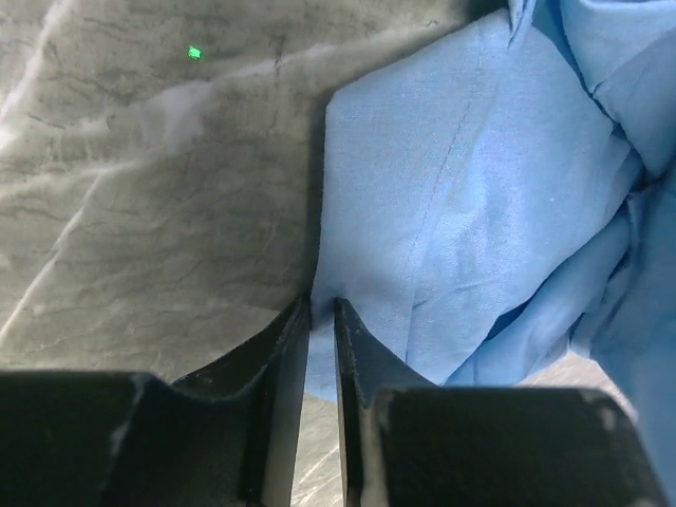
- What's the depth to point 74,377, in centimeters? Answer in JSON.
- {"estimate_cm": 3.4}
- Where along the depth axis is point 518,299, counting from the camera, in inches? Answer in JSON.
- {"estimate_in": 7.3}
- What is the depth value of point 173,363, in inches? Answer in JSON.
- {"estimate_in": 5.5}
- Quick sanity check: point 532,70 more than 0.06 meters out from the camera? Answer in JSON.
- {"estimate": true}
